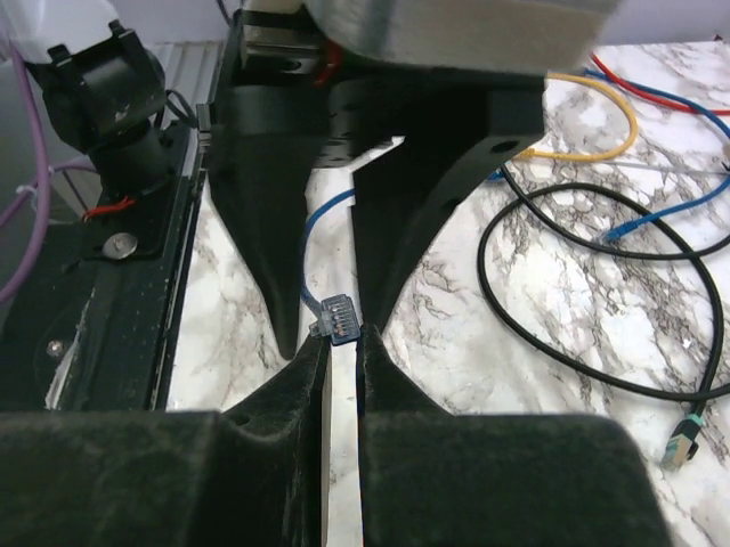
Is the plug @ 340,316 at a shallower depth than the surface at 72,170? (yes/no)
yes
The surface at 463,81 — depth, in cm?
about 11 centimetres
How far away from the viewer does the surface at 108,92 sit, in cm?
about 33 centimetres
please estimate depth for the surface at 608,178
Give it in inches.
about 18 inches
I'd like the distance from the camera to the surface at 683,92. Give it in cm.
about 56 centimetres
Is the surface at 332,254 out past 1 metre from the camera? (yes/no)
no
